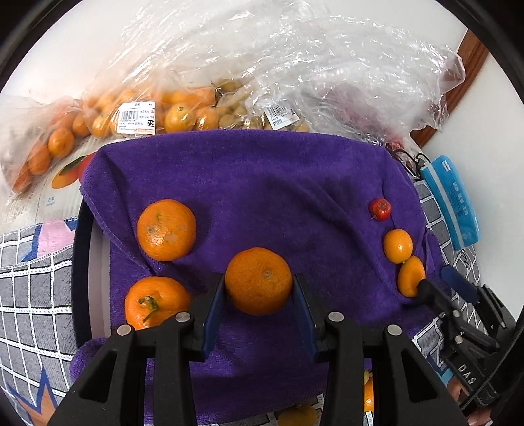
(1) Would a gripper starting at the left edge of the image have more or less risk of hitting the tomato near [380, 209] than one at the right edge?
Solution: Less
(2) Looking from the camera, where would a wedge on the mandarin near [259, 280] stop it from drifting sideways into the tomato near [380, 209], right or left?
Solution: Right
(3) Stretching a string straight from the camera to each, which of the mandarin near [259, 280] or the tomato near [380, 209] needs more string?
Solution: The tomato
(4) Would the tomato near [380, 209] take up less of the picture if it were relocated to the mandarin near [259, 280]'s position?
Solution: No
